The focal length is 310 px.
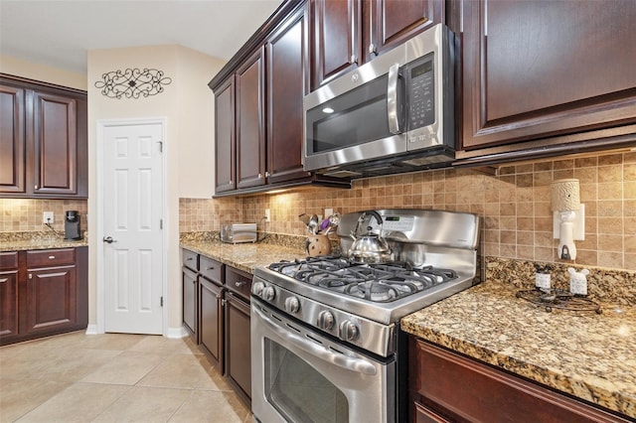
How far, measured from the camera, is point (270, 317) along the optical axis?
138cm

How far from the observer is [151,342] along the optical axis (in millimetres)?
2771

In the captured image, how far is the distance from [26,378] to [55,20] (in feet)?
9.08

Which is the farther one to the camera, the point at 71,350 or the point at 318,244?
the point at 71,350

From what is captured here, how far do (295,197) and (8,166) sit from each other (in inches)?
109

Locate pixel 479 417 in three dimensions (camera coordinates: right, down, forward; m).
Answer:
(0.38, 0.48, 0.71)

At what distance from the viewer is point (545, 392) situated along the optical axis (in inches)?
24.1

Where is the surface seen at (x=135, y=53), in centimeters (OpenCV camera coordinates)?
(-174, -151, 294)

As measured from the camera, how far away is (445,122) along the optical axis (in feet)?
3.45

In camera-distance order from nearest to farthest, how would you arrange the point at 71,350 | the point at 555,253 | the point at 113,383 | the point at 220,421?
the point at 555,253 < the point at 220,421 < the point at 113,383 < the point at 71,350

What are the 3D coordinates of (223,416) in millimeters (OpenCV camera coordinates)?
(-551, 1191, 1784)

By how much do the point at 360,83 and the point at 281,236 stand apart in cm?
157

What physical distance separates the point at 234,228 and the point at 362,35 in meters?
1.93

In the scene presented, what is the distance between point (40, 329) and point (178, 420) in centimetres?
205

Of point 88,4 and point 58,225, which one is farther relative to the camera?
point 58,225

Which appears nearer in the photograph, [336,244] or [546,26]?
[546,26]

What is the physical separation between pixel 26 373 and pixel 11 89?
2.51 metres

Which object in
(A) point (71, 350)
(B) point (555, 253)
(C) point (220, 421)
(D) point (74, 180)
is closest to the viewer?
(B) point (555, 253)

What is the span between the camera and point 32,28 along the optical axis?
2.60 metres

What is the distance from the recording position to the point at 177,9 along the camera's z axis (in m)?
2.41

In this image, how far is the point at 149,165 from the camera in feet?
9.56

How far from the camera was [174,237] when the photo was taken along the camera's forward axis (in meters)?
2.90

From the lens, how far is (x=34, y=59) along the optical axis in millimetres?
3107
